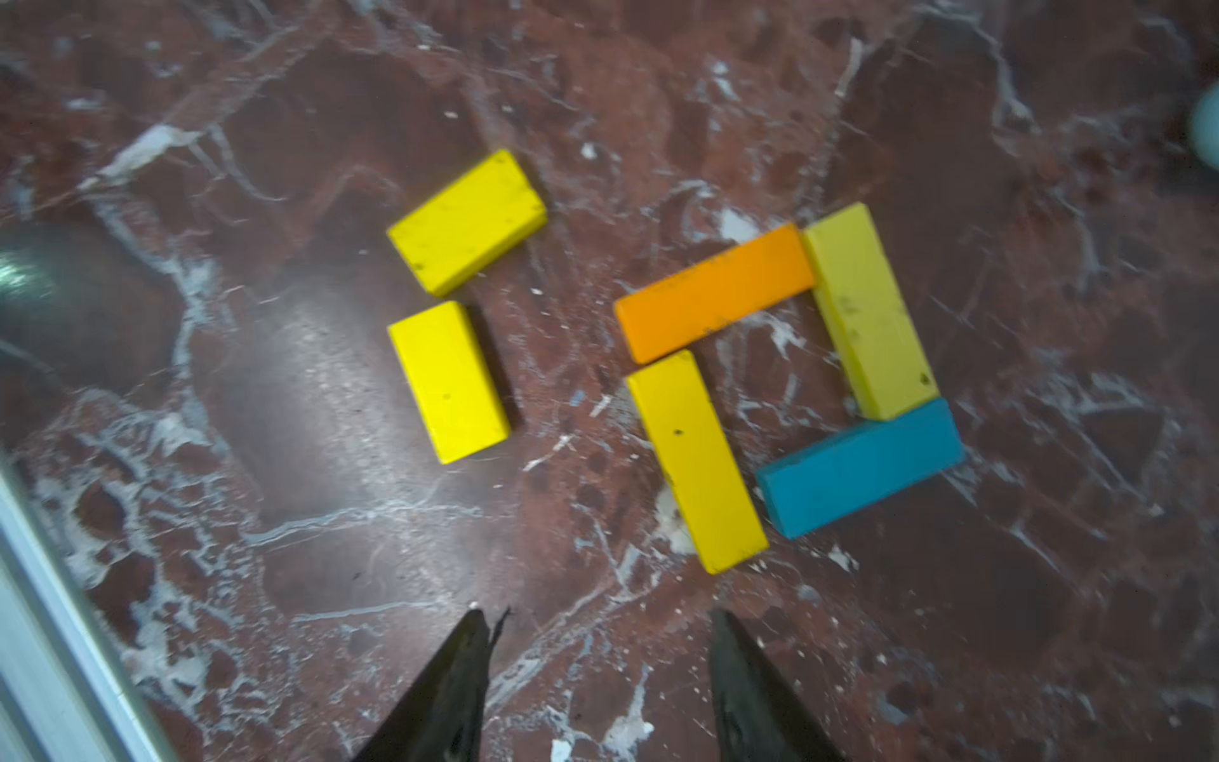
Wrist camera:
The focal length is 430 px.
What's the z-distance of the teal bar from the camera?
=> 0.195 meters
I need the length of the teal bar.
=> 0.094 meters
